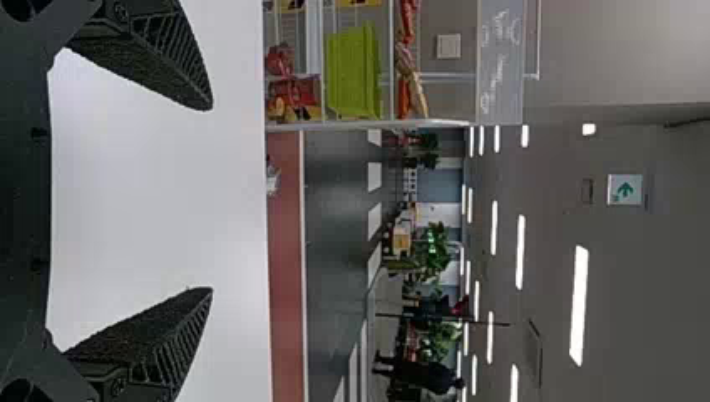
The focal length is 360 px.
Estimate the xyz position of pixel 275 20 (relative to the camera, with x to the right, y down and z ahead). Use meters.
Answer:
(-0.464, -1.040, 2.101)

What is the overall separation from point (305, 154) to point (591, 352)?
342.0 cm

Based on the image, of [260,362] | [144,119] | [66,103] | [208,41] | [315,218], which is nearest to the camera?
[66,103]

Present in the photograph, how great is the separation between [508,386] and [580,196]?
4603 mm

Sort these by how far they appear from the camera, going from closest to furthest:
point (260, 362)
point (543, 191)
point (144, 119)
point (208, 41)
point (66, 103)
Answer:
point (66, 103)
point (144, 119)
point (208, 41)
point (260, 362)
point (543, 191)

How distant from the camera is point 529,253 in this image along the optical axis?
581.2cm

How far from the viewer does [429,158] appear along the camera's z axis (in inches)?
404.33

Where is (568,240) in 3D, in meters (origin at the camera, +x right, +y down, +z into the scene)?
(2.512, 0.482, 4.243)

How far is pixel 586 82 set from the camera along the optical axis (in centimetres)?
186.1

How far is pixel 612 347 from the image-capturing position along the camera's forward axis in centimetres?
320.4

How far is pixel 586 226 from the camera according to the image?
3.78 metres

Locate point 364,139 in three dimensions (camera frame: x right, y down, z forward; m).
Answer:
(0.159, -1.051, 6.412)

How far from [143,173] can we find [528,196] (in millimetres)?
6413

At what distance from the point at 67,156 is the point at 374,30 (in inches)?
54.22

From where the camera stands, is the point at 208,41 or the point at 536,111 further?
the point at 536,111

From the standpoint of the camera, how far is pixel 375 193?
7894 millimetres

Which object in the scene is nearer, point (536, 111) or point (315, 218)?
point (536, 111)

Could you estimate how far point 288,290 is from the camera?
9.648 feet

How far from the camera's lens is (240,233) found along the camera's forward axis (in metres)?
0.49

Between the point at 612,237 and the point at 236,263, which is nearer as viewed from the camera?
the point at 236,263

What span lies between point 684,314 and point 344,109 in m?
2.62

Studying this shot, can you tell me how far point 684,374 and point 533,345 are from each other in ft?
10.81

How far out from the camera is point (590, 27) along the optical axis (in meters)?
1.84
